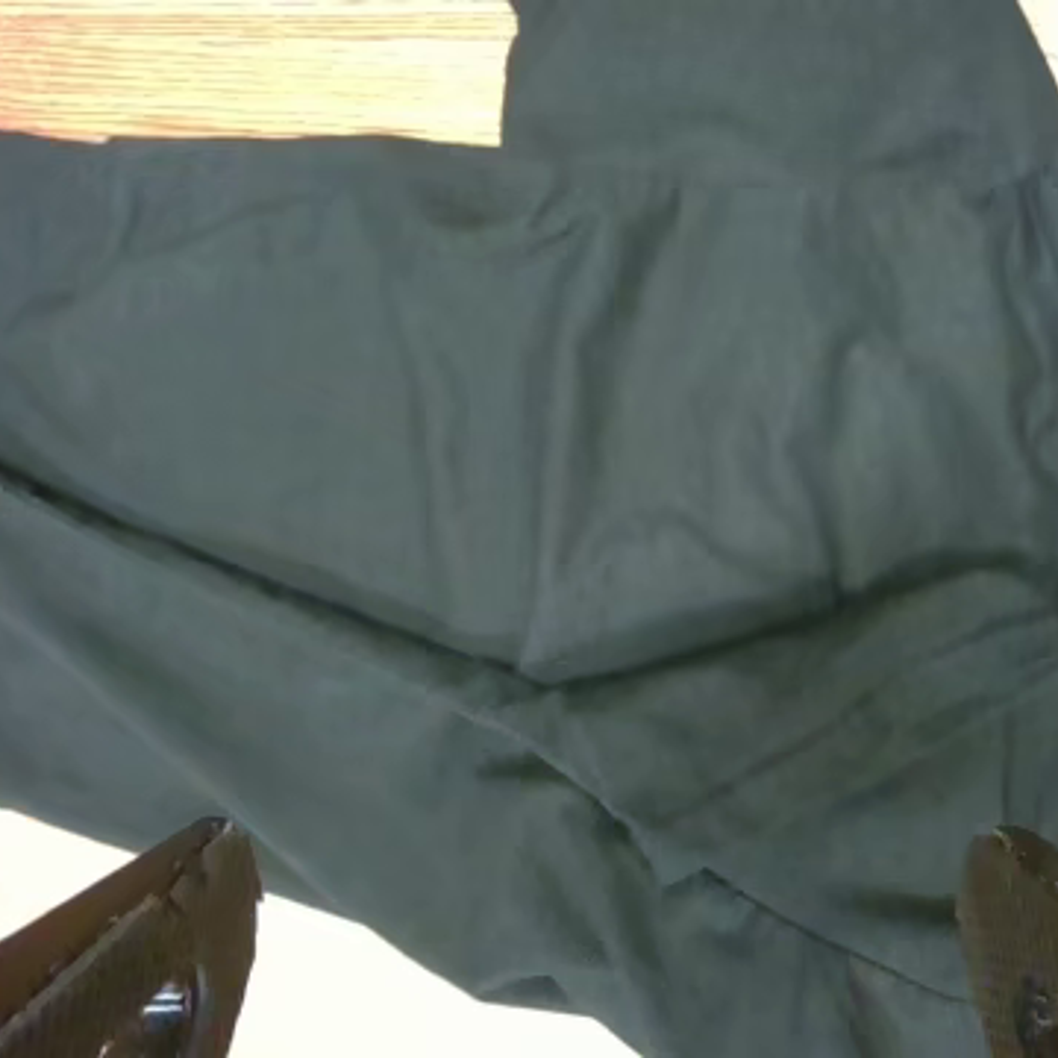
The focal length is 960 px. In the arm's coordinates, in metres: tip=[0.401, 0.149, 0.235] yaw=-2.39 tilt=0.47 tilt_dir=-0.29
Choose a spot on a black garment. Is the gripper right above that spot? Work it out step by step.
Black garment: at (527, 515)
Where the gripper would land: (787, 611)
Error right in the image ≈ -0.094 m
Error up in the image ≈ 0.032 m
Image right, in the arm's axes = (cos(yaw), sin(yaw)) = (cos(-2.39), sin(-2.39)) = (-0.731, -0.683)
Image up, in the arm's axes = (-sin(yaw), cos(yaw)) = (0.683, -0.731)
Move = error right × image right + error up × image up = -0.094 × (-0.731, -0.683) + 0.032 × (0.683, -0.731) = (0.091, 0.041) m
New position = tip + move = (0.401, 0.149) + (0.091, 0.041) = (0.492, 0.190) m
Length of the move = √(0.091² + 0.041²) = 0.100 m
Lined up (within 0.02 m)? 0.100 ≥ 0.02, so no
